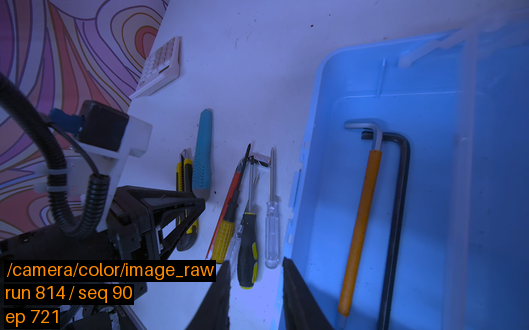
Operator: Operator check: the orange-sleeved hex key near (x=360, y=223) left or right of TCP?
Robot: Right
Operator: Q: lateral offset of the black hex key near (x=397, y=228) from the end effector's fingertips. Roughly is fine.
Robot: 0.14m right
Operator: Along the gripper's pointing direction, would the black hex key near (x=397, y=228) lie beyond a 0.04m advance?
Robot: Yes
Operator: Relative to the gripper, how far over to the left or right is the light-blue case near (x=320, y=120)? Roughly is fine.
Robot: 0.07m right
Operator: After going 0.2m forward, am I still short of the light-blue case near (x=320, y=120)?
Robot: No
